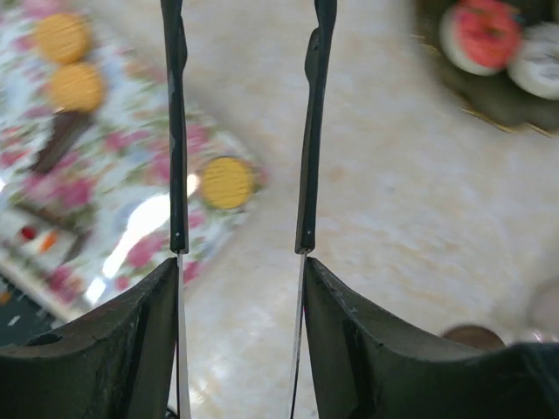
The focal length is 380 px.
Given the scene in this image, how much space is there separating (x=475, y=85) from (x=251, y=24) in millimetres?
220

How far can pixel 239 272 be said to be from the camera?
0.364m

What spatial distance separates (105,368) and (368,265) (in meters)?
0.341

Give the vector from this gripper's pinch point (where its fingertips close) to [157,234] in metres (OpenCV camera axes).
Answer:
(-0.101, 0.002, 0.200)

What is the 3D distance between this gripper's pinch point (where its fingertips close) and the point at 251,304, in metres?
0.229

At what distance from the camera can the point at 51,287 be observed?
325 mm

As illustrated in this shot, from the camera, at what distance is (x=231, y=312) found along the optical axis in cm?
36.3

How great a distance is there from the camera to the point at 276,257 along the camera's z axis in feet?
1.210

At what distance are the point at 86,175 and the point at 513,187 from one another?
16.70 inches

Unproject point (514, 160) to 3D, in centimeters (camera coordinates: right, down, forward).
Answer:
(24.1, -5.1, 40.3)

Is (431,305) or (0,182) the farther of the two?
(431,305)

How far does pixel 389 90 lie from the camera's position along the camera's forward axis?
0.382m

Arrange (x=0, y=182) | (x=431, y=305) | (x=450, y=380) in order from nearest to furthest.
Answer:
(x=450, y=380)
(x=0, y=182)
(x=431, y=305)

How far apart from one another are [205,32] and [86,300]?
276 mm

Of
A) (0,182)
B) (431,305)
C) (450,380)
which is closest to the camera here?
(450,380)

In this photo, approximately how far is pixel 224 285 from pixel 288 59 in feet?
0.743

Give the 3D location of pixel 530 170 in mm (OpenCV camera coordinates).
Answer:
(259, -40, 406)

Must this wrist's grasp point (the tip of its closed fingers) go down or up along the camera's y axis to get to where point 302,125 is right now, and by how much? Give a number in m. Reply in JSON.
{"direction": "up", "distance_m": 0.103}

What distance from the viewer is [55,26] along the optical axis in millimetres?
318

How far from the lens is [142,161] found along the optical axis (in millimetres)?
345

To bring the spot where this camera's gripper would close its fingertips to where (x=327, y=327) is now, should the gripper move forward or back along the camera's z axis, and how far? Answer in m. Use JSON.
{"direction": "back", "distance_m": 0.045}

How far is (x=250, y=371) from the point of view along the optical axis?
1.204ft

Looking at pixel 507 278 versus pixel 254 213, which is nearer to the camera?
pixel 254 213

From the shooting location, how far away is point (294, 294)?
0.372 m

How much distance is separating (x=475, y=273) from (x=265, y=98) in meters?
0.278

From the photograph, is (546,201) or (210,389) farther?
(546,201)

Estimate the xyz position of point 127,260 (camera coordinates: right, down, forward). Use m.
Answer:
(-0.143, 0.048, 0.345)
